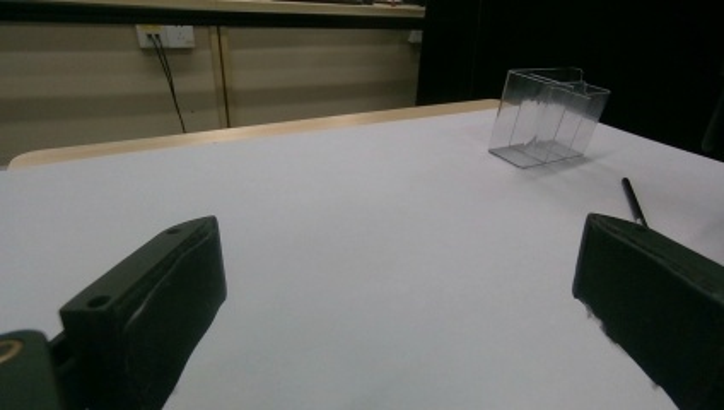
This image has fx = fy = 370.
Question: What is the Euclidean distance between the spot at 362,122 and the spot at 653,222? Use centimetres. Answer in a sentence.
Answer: The real-world distance between the spot at 362,122 and the spot at 653,222 is approximately 39.7 cm.

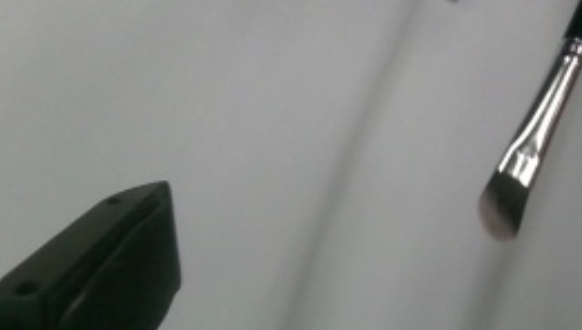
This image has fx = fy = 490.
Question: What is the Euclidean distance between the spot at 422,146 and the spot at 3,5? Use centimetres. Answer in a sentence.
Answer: The real-world distance between the spot at 422,146 and the spot at 3,5 is approximately 19.5 cm.

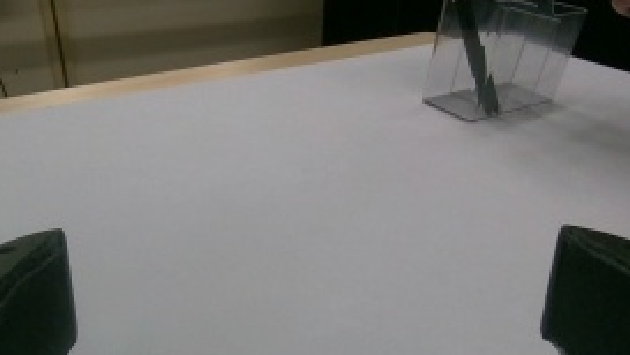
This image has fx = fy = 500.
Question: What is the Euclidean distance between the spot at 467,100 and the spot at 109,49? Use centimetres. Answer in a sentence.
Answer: The real-world distance between the spot at 467,100 and the spot at 109,49 is approximately 130.0 cm.

